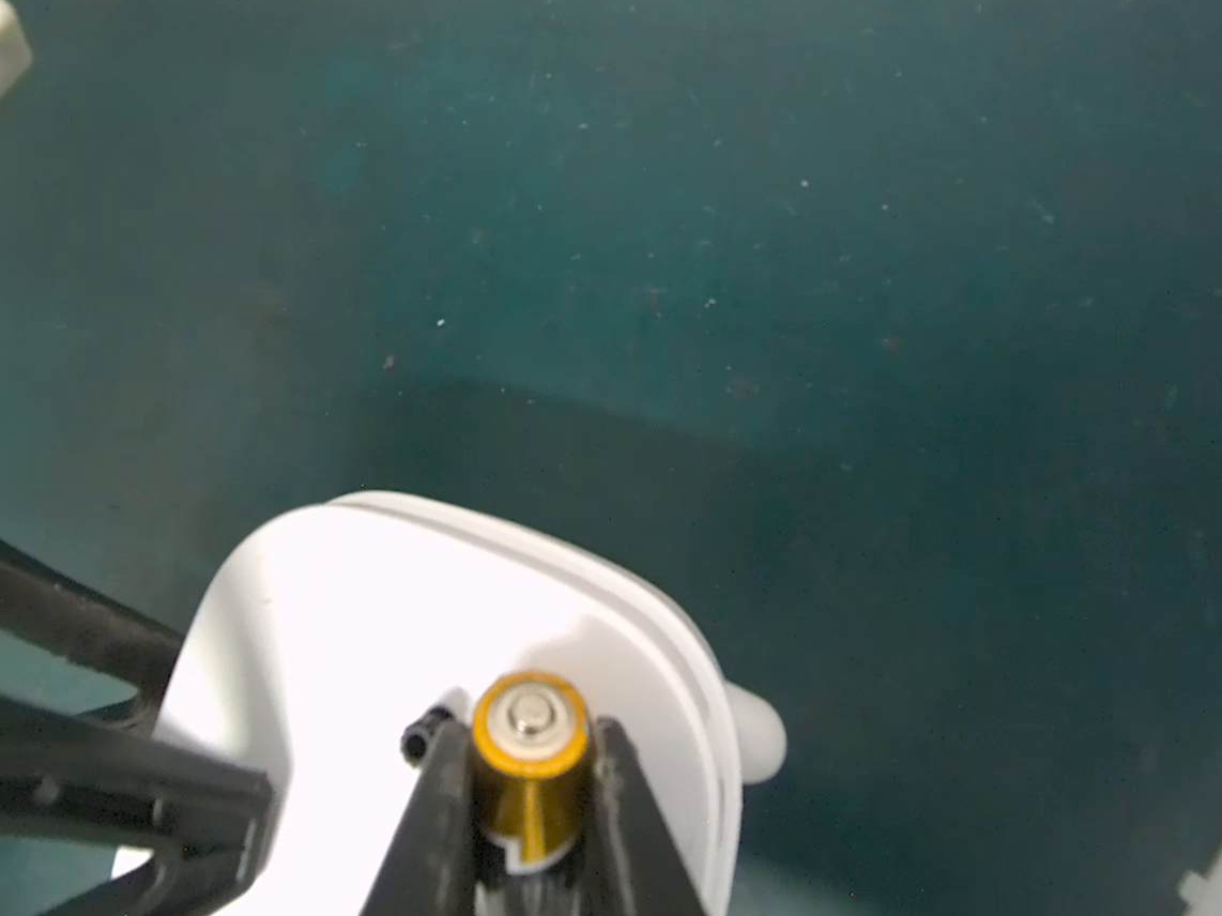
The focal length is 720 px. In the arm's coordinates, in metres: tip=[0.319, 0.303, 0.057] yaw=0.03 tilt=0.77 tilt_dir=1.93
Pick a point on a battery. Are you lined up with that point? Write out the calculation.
Battery: at (532, 763)
Spot straight below the gripper: (584, 710)
Error right in the image ≈ 0.009 m (as if seen from straight overhead; perspective puts the point's pixel left of the landing spot)
Error up in the image ≈ 0.006 m (as if seen from straight overhead; perspective puts the point's pixel below the landing spot)
Image right, in the arm's axes = (cos(yaw), sin(yaw)) = (cos(0.03), sin(0.03)) = (1.000, 0.030)
Image up, in the arm's axes = (-sin(yaw), cos(yaw)) = (-0.030, 1.000)
Move = error right * image right + error up * image up = 0.009 * (1.000, 0.030) + 0.006 * (-0.030, 1.000) = (0.009, 0.006) m
Target = tip + move = (0.319, 0.303) + (0.009, 0.006) = (0.328, 0.309) m
Length of the move = sqrt(0.009^2 + 0.006^2) = 0.011 m
Lined up (within 0.02 m)? 0.011 < 0.02, so yes
